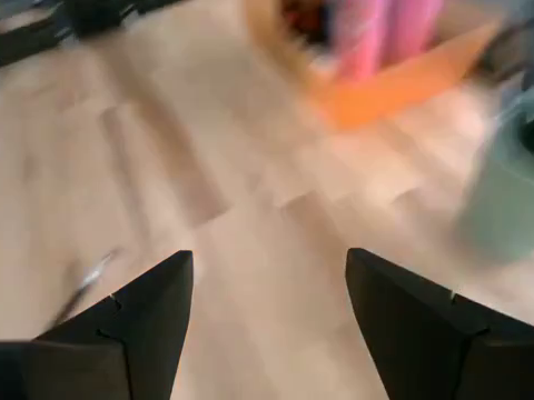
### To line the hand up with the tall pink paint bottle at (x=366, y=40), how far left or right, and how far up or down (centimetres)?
right 11.8 cm, then up 8.0 cm

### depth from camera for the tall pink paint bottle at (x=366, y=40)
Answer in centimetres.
37.3 cm

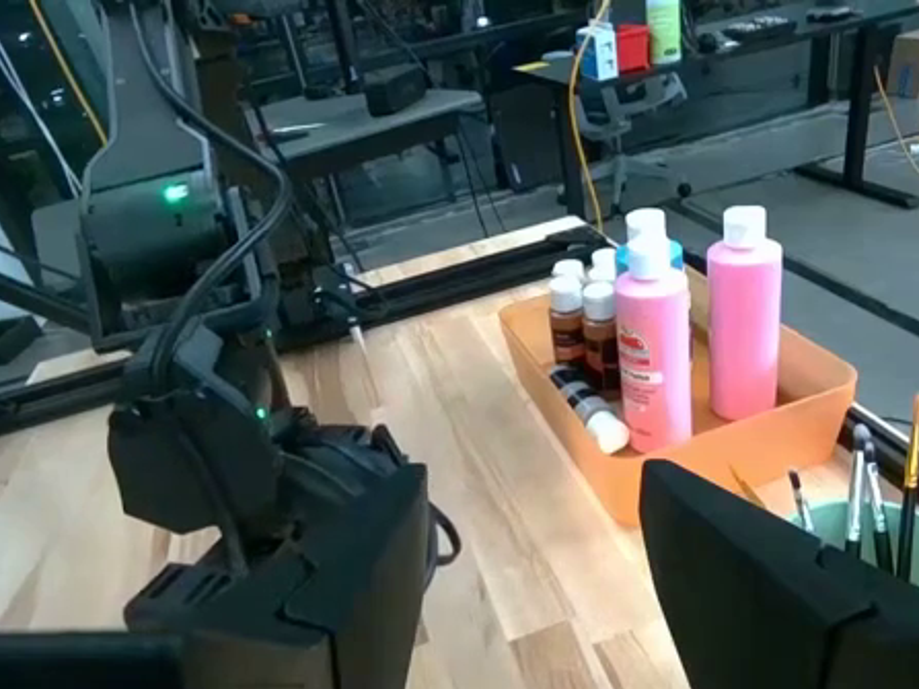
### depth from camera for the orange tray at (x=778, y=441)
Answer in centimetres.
43.6 cm

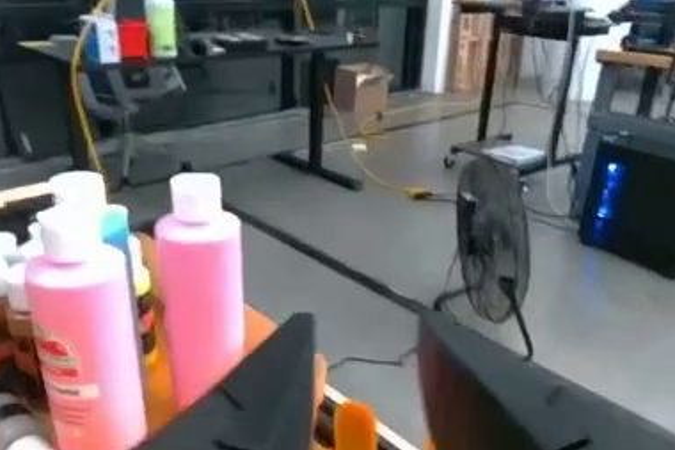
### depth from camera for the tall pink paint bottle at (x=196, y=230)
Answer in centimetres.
32.9 cm

